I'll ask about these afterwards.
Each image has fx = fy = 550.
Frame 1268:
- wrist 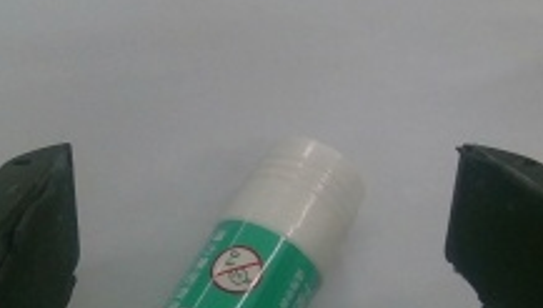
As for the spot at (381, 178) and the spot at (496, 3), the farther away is the spot at (496, 3).
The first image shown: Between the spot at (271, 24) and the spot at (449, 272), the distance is 9.1cm.
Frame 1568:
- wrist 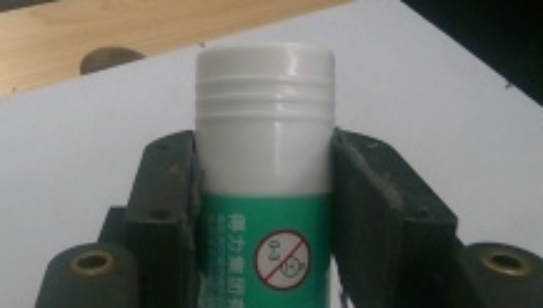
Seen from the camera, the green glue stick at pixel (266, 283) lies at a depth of 8.9cm.
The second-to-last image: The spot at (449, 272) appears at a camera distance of 14.4cm.
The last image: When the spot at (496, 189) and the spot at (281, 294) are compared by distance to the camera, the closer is the spot at (281, 294).
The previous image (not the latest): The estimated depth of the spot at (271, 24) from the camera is 17.6cm.
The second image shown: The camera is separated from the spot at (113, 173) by 26.7cm.
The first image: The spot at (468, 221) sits 9.8cm from the camera.
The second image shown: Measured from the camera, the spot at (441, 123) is 37.2cm away.
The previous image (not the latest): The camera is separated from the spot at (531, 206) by 8.5cm.
